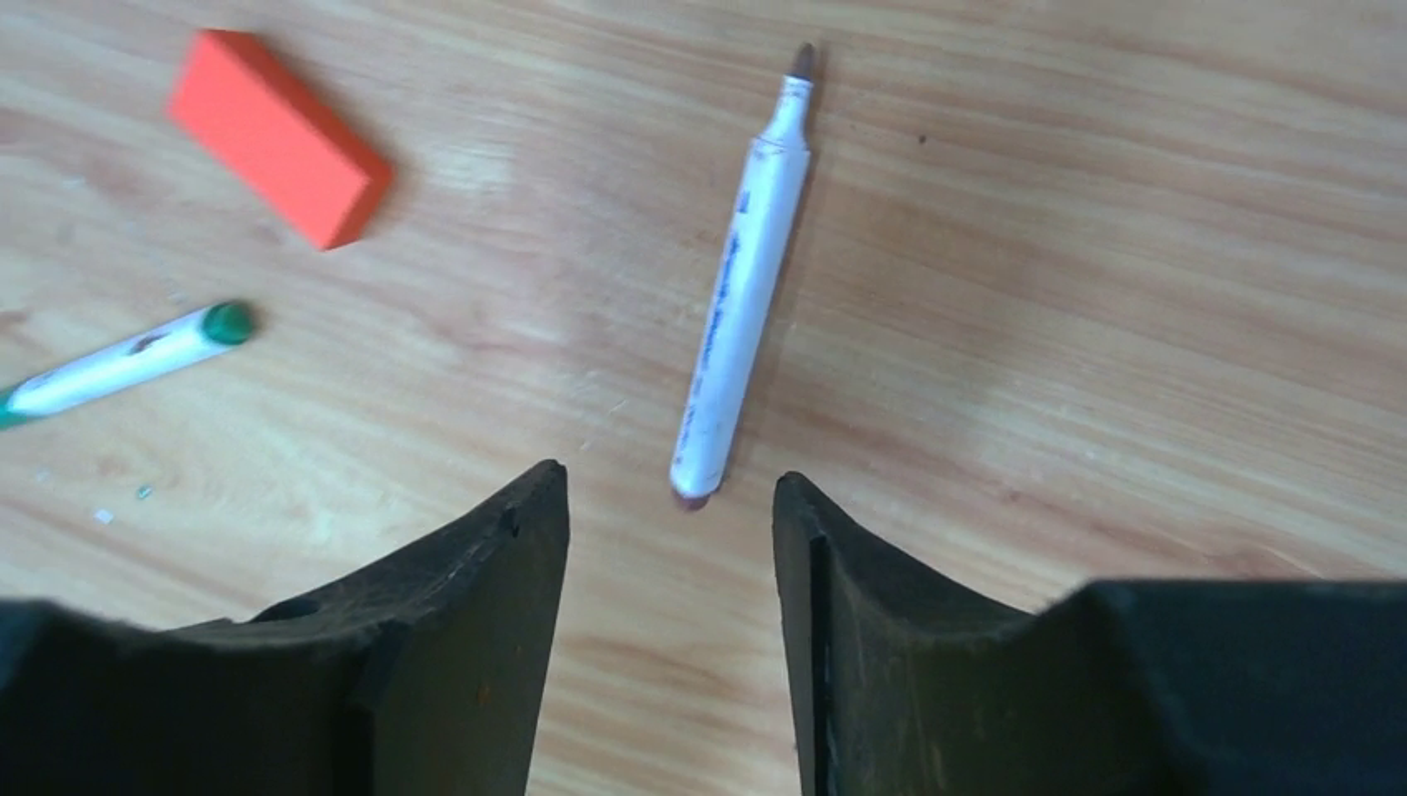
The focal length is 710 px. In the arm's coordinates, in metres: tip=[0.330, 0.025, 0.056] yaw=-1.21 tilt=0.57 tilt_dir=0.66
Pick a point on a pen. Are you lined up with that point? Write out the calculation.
Pen: pixel (774, 173)
Spot straight below the gripper: (695, 430)
Offset right in the picture ~ 0.018 m
Offset up in the picture ~ 0.060 m
Picture right, in the arm's axes = (cos(yaw), sin(yaw)) = (cos(-1.21), sin(-1.21)) = (0.353, -0.936)
Picture up, in the arm's axes = (-sin(yaw), cos(yaw)) = (0.936, 0.353)
Move = offset right * picture right + offset up * picture up = 0.018 * (0.353, -0.936) + 0.060 * (0.936, 0.353) = (0.063, 0.004) m
New position = tip + move = (0.330, 0.025) + (0.063, 0.004) = (0.393, 0.029) m
Length of the move = sqrt(0.063**2 + 0.004**2) = 0.063 m
Lined up (within 0.02 m)? 0.063 >= 0.02, so no
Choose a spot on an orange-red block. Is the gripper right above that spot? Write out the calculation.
Orange-red block: pixel (246, 108)
Spot straight below the gripper: (695, 430)
Offset right in the picture ~ -0.106 m
Offset up in the picture ~ 0.078 m
Picture right, in the arm's axes = (cos(yaw), sin(yaw)) = (cos(-1.21), sin(-1.21)) = (0.353, -0.936)
Picture up, in the arm's axes = (-sin(yaw), cos(yaw)) = (0.936, 0.353)
Move = offset right * picture right + offset up * picture up = -0.106 * (0.353, -0.936) + 0.078 * (0.936, 0.353) = (0.036, 0.127) m
New position = tip + move = (0.330, 0.025) + (0.036, 0.127) = (0.366, 0.152) m
Length of the move = sqrt(0.036**2 + 0.127**2) = 0.132 m
Lined up (within 0.02 m)? 0.132 >= 0.02, so no
